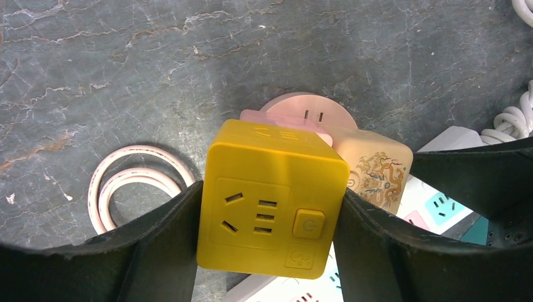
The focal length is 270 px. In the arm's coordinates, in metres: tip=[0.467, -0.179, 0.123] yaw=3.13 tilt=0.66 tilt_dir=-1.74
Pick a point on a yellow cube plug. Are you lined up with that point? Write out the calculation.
Yellow cube plug: at (270, 201)
Where the gripper would land if lowered straight down: (267, 185)
Gap right in the picture ≈ -0.003 m
Gap up in the picture ≈ 0.007 m (as if seen from straight overhead; perspective puts the point's pixel below the landing spot)
Picture right, in the arm's axes = (cos(yaw), sin(yaw)) = (cos(3.13), sin(3.13)) = (-1.000, 0.012)
Picture up, in the arm's axes = (-sin(yaw), cos(yaw)) = (-0.012, -1.000)
Move = gap right * picture right + gap up * picture up = -0.003 * (-1.000, 0.012) + 0.007 * (-0.012, -1.000) = (0.003, -0.007) m
New position = tip + move = (0.467, -0.179) + (0.003, -0.007) = (0.470, -0.186) m
Length of the move = sqrt(0.003^2 + (-0.007)^2) = 0.008 m
Lined up (within 0.02 m)? 0.008 < 0.02, so yes
